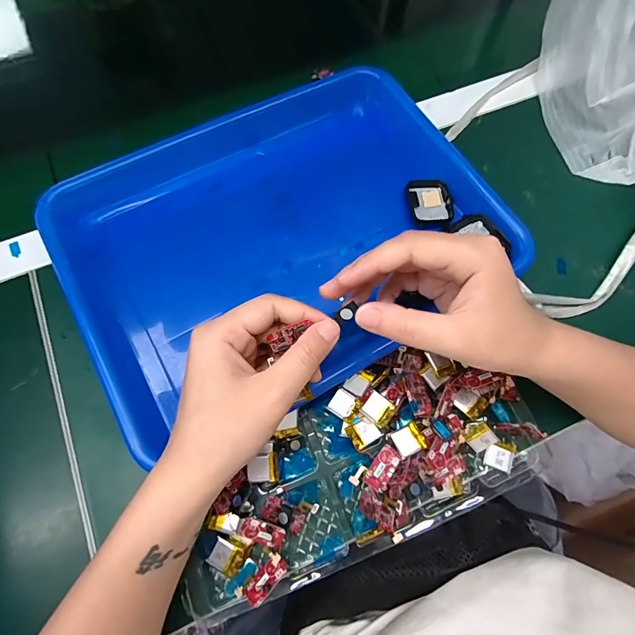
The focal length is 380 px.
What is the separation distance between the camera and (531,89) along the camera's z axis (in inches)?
15.95

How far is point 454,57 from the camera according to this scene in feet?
3.042

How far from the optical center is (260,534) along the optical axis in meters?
0.244

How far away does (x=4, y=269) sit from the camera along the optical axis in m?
0.326

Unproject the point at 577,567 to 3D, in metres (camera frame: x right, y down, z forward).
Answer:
(0.173, 0.166, 0.253)

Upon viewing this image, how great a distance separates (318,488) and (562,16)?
19.83 inches

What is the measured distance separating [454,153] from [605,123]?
0.580 ft

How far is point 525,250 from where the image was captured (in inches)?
11.78

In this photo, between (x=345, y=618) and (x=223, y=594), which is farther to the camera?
(x=345, y=618)

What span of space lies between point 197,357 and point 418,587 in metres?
0.294

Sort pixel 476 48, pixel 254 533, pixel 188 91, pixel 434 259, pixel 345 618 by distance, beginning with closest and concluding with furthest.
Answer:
pixel 434 259, pixel 254 533, pixel 345 618, pixel 476 48, pixel 188 91

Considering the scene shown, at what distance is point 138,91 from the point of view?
955 millimetres

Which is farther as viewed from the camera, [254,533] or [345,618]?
[345,618]

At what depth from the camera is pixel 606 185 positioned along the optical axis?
36.7cm

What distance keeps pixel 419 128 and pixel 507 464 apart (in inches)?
11.31

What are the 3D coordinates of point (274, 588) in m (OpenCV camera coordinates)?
(-0.027, 0.169, 0.237)

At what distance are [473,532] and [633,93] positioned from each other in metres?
0.421

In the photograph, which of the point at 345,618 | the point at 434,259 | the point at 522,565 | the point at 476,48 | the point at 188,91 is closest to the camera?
the point at 434,259

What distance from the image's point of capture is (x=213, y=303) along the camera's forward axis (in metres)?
0.297

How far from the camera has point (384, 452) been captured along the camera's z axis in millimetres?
261

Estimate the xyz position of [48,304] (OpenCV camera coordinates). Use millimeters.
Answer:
(-225, -11, 318)

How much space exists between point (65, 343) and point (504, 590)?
1.247 feet

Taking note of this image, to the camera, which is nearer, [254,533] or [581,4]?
[254,533]
